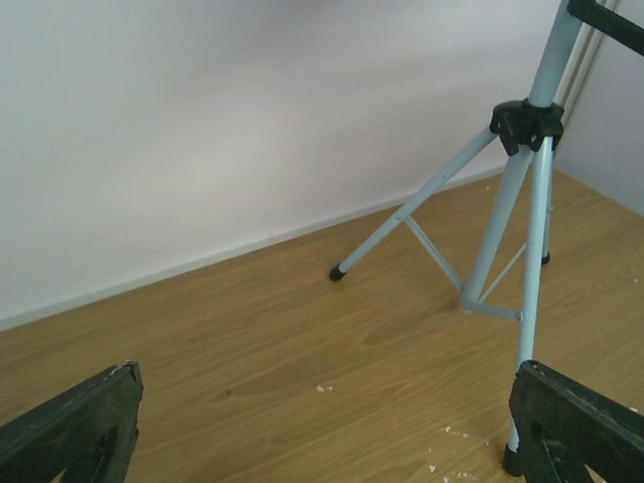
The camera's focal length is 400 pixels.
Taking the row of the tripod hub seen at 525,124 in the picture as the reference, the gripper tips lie below it.
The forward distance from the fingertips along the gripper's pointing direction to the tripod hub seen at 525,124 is 26.2 cm.
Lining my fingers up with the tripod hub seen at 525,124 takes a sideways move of 16.8 cm right.
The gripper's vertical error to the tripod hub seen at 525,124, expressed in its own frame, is 2.3 cm up.
